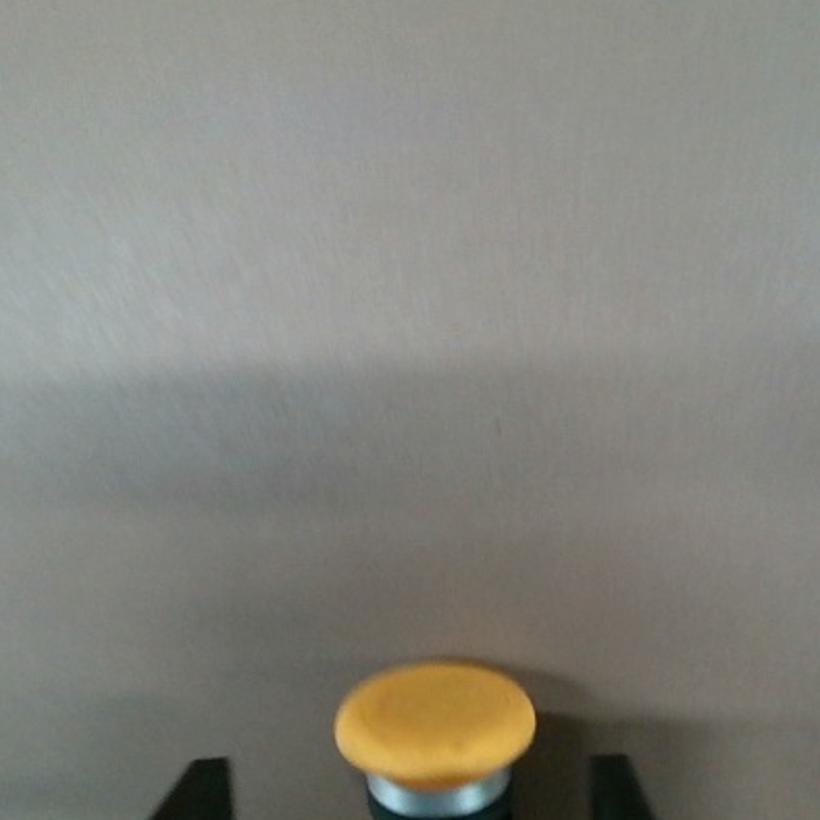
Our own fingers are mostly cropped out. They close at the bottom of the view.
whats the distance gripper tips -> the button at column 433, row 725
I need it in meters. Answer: Around 0.020 meters to the button at column 433, row 725.
